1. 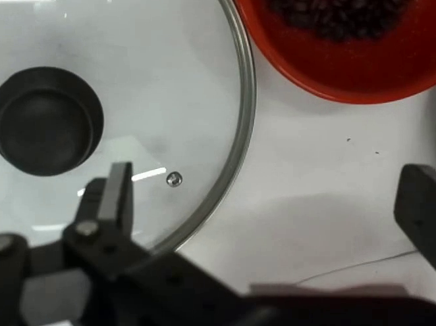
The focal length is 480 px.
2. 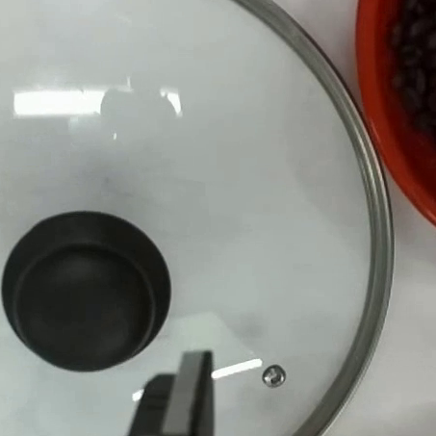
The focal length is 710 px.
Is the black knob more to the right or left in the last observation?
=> Left.
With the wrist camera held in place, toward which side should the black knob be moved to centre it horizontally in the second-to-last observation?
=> Right.
